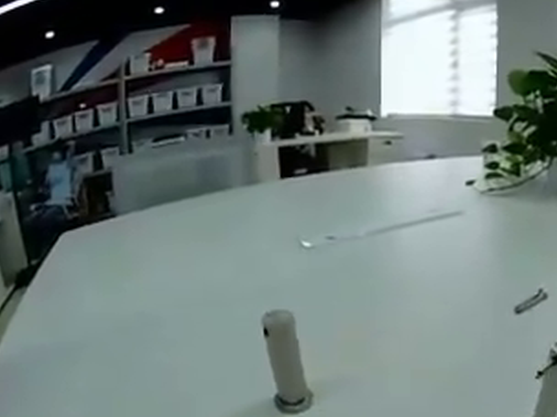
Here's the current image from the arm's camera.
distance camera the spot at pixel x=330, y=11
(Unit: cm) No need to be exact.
Maybe 517 cm.

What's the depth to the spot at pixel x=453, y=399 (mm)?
I'd estimate 203 mm.

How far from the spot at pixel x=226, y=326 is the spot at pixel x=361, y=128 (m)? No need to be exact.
They're about 3.67 m apart.

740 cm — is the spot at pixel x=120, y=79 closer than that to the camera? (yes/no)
Yes

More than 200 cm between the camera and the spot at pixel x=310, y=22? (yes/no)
Yes

